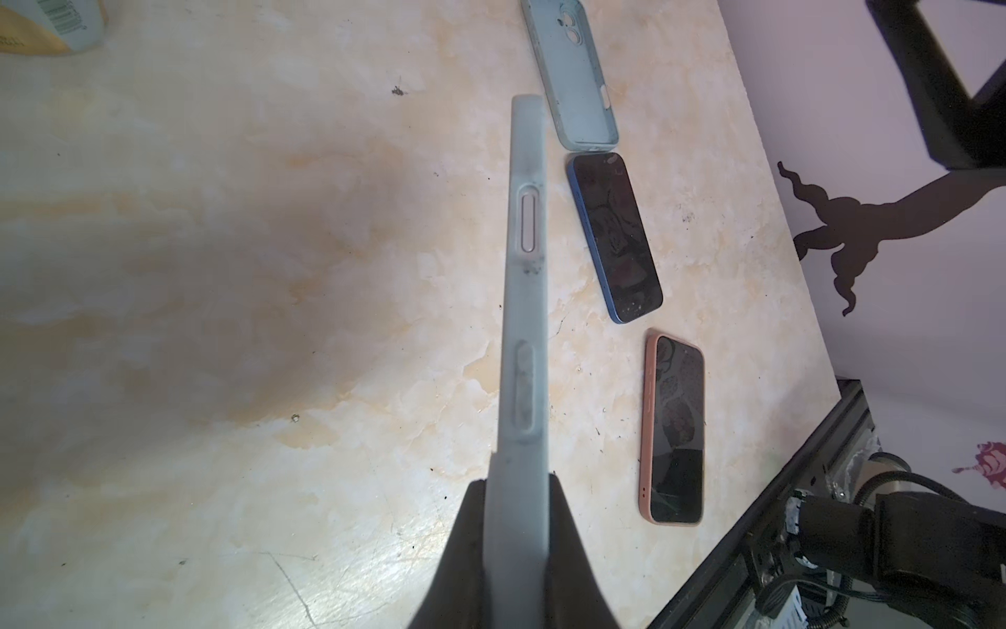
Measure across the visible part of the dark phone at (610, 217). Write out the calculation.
Physical size ≈ 14.8 cm
Edges: (591, 153), (639, 316)
Apparent size = sqrt((639 - 591)^2 + (316 - 153)^2) = 170 px
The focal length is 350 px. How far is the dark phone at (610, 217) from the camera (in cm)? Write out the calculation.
Depth = focal length * physical size / apparent size = 350 * 14.8 / 170 = 30.5 cm
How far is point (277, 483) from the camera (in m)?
0.17
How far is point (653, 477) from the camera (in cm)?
29.3
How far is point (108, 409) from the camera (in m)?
0.15
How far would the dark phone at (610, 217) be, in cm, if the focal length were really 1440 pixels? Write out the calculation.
Depth = focal length * physical size / apparent size = 1440 * 14.8 / 170 = 125.4 cm
